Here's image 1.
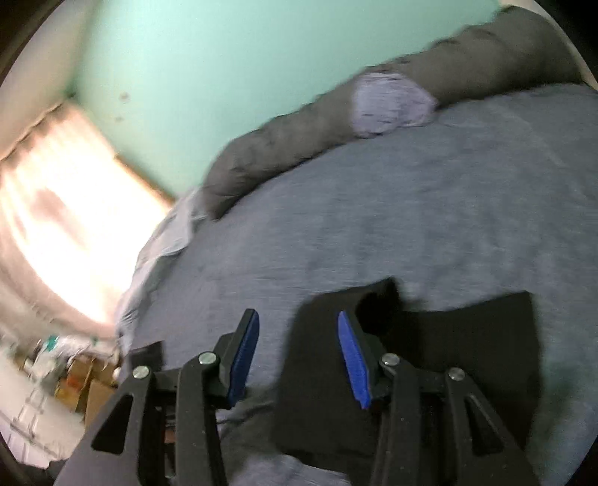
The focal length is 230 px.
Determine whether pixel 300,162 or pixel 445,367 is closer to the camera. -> Pixel 445,367
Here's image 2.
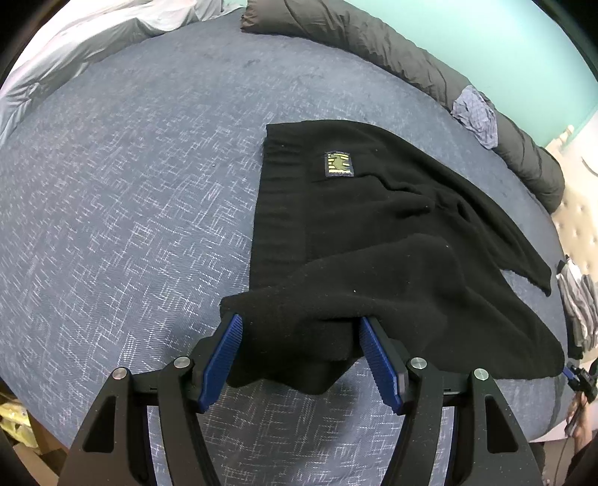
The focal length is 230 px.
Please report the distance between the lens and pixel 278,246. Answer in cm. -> 18.4 cm
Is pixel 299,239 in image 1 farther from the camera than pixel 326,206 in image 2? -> Yes
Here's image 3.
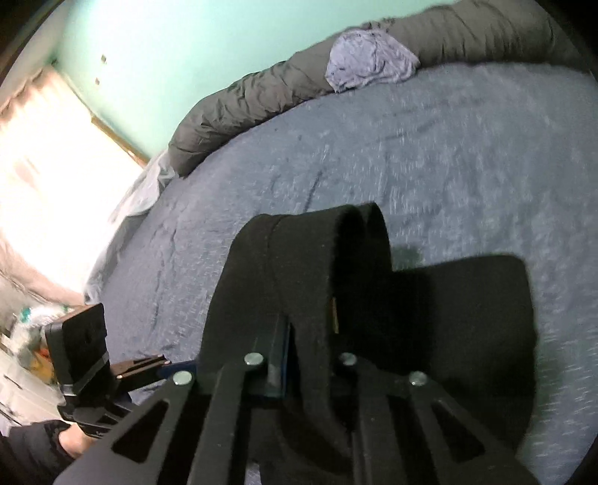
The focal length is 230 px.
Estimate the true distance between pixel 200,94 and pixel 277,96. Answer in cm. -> 75.3 cm
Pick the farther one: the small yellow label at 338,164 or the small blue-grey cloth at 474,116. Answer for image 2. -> The small blue-grey cloth
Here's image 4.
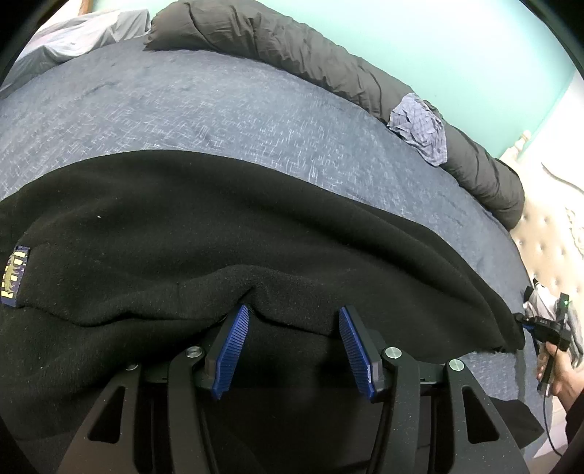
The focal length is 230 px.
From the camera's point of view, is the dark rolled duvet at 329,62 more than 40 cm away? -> Yes
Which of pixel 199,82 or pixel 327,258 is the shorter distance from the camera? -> Pixel 327,258
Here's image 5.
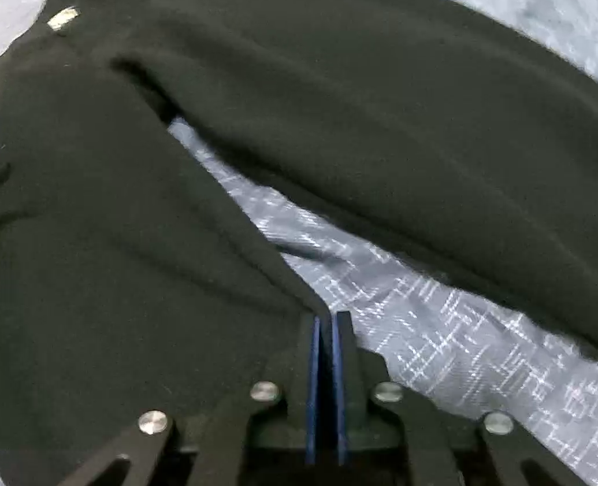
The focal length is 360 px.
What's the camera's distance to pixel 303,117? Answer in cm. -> 14.2 cm
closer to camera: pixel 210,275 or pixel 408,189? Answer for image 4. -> Pixel 210,275
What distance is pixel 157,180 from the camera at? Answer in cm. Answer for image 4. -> 12.0 cm
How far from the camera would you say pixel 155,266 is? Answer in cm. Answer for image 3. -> 53.5 cm
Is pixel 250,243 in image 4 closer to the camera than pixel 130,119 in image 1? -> Yes
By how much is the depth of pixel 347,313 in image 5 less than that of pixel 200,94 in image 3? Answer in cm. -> 89.5 cm
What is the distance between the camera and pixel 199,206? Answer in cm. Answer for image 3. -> 58.0 cm
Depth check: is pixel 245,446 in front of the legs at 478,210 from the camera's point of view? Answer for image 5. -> Yes
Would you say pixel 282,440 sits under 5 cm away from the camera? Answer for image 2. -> No
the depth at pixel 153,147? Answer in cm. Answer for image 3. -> 150.5 cm
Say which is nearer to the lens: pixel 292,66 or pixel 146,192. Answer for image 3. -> Pixel 292,66
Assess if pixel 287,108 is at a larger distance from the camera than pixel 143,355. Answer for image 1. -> Yes
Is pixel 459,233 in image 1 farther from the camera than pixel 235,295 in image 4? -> Yes
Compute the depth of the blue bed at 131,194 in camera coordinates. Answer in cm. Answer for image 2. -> 16.4 cm
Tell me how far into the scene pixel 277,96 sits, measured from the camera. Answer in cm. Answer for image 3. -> 63.5 cm
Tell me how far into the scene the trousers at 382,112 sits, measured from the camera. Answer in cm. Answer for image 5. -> 13.7 cm
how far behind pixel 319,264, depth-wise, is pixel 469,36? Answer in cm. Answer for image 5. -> 2.6 cm
